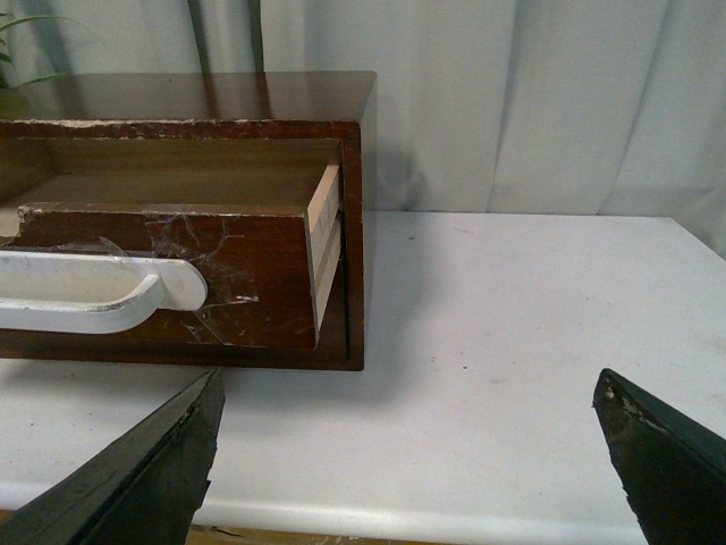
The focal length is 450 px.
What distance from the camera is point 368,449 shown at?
32.6cm

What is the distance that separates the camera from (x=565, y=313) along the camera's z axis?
462 millimetres

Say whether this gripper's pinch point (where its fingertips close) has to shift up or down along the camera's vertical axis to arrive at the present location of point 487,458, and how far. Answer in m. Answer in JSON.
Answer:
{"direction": "down", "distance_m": 0.104}

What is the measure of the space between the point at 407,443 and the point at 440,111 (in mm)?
421

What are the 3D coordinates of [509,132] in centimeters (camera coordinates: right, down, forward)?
(19.2, -19.1, 58.8)

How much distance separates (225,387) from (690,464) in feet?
1.153

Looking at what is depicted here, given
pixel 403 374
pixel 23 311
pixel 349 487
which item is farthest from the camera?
pixel 403 374

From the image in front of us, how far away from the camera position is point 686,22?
510 millimetres

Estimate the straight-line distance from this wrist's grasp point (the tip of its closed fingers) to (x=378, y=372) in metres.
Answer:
0.296

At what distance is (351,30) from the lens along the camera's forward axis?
1.756 ft

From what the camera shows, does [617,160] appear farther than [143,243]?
Yes

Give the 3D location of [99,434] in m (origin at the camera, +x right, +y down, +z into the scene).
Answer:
(-0.200, 0.118, 0.339)

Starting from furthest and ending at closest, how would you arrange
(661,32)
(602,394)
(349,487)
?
(661,32), (349,487), (602,394)

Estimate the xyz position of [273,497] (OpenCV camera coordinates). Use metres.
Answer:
(-0.059, 0.144, 0.295)

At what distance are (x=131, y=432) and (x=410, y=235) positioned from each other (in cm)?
54.7

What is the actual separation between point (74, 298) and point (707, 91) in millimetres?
694

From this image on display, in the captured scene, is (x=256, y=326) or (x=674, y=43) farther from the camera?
(x=674, y=43)

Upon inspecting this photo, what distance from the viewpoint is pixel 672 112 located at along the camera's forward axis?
564 mm

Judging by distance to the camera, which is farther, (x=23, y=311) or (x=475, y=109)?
(x=475, y=109)

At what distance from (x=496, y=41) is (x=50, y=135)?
0.466 meters

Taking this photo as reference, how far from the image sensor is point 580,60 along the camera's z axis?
0.534 meters

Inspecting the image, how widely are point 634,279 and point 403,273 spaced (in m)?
0.265

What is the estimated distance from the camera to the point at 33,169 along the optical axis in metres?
0.433

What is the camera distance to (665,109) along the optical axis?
56.2cm

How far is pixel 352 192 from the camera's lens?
0.304 meters

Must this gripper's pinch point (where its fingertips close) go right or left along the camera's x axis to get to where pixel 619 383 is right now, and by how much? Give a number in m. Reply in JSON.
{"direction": "right", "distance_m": 0.045}

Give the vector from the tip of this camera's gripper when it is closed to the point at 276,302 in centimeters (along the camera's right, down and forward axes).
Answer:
(-5.1, -1.0, 12.4)
